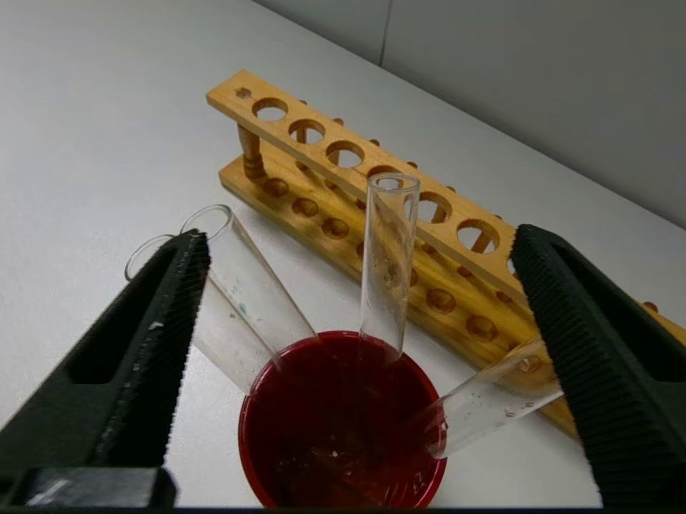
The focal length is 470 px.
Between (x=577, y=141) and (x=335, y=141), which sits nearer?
(x=335, y=141)

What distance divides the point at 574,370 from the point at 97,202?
0.344 m

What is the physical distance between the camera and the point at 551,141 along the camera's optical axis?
1.367 ft

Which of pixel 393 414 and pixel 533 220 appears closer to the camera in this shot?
pixel 393 414

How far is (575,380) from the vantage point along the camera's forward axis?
3.70 inches

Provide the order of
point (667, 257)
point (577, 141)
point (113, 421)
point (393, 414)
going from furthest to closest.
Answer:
point (577, 141)
point (667, 257)
point (393, 414)
point (113, 421)

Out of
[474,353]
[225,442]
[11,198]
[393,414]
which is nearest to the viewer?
[393,414]

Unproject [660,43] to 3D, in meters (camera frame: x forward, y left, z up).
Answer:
(0.322, -0.214, 0.144)

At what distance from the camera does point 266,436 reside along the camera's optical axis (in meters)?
0.190

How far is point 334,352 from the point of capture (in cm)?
20.3

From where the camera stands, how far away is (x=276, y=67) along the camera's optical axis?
0.461 meters

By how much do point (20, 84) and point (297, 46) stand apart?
0.868ft

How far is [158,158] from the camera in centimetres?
37.4

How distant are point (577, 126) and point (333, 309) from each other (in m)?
0.260

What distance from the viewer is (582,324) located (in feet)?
0.305

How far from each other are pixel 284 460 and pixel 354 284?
144 millimetres

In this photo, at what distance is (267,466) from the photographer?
7.34 inches

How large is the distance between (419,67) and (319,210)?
214mm

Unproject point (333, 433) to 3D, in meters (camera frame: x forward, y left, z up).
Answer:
(0.207, 0.005, -0.079)

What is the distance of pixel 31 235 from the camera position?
12.52 inches

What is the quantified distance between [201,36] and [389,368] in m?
0.430

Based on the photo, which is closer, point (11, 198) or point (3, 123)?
point (11, 198)

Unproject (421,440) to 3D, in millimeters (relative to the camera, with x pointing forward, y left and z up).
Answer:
(184, -31, -73)
